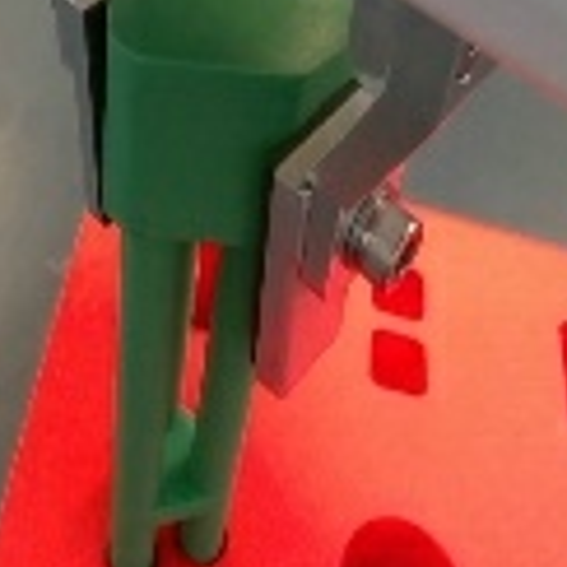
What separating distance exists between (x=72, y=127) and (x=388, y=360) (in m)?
0.177

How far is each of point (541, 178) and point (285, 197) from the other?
31.4 centimetres

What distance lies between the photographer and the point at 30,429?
0.655 feet

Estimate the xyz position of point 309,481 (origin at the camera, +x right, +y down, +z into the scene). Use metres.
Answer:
(0.007, 0.044, 0.213)

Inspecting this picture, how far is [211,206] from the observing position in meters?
0.120

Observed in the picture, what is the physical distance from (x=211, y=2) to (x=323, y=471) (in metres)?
0.125

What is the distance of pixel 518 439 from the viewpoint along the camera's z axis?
9.42 inches

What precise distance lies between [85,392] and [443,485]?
0.109 m

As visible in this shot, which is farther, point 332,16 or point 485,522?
point 485,522

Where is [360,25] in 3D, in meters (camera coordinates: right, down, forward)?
(0.010, -0.026, 0.105)

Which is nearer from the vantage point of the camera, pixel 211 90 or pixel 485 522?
pixel 211 90

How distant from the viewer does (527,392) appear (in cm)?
25.0

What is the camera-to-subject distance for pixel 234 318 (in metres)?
0.140

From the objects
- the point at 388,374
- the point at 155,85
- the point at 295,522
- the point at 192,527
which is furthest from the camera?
the point at 388,374

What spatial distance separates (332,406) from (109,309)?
2.92 inches

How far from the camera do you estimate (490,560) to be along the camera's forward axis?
21.3 cm

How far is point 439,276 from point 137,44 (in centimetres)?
18.0

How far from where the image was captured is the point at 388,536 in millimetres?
219

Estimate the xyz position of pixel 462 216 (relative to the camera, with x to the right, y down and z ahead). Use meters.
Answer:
(0.084, -0.023, 0.370)

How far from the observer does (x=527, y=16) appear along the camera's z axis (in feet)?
0.232

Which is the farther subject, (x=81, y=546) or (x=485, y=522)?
(x=485, y=522)

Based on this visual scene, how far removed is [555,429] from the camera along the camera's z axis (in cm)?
24.5

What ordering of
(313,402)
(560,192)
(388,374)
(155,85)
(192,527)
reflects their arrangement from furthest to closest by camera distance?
1. (560,192)
2. (388,374)
3. (313,402)
4. (192,527)
5. (155,85)
